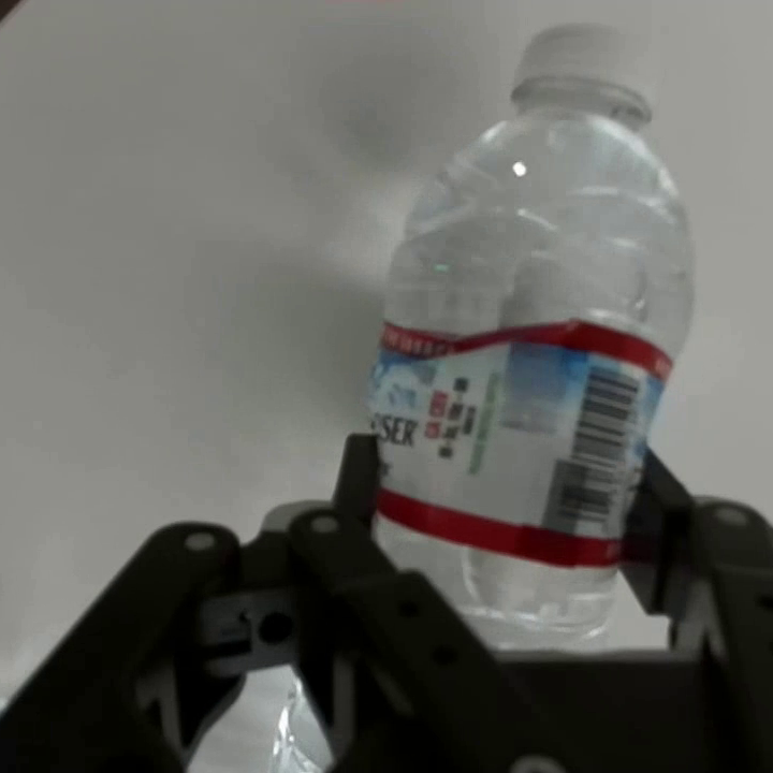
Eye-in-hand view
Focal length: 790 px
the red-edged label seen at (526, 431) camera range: 14 centimetres
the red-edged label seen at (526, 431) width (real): 5 centimetres
